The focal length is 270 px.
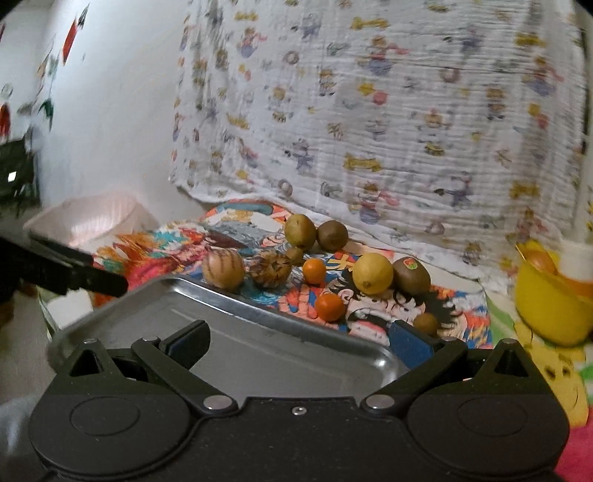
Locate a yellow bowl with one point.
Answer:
(549, 307)

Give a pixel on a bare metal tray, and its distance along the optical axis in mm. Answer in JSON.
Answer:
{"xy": [259, 307], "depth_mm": 301}

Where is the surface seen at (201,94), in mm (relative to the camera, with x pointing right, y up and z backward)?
(-264, 433, -621)

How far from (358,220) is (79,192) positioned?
1705mm

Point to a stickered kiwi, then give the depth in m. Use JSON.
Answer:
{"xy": [412, 275], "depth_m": 0.369}

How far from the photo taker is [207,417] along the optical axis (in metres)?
0.050

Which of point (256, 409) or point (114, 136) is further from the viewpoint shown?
point (114, 136)

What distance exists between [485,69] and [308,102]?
0.353 meters

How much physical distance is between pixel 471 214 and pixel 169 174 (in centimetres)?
81.3

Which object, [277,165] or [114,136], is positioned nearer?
[277,165]

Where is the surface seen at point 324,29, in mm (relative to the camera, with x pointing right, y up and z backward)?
(50, 458, -421)

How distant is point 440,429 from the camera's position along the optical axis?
1.69 inches

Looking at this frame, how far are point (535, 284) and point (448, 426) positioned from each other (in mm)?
393

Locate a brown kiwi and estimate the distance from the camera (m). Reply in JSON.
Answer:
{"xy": [333, 235], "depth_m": 0.469}

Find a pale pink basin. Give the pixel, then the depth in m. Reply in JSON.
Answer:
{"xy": [93, 222], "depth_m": 0.988}

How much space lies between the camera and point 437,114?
393 mm

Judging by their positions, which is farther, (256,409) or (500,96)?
(500,96)

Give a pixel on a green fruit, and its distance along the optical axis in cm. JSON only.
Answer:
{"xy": [300, 230], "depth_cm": 45.8}

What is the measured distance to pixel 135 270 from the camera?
34.5cm

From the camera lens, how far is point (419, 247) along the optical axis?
1.623 feet

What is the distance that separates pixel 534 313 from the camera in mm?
296

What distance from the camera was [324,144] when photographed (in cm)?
50.8

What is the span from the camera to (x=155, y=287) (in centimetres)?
31.1
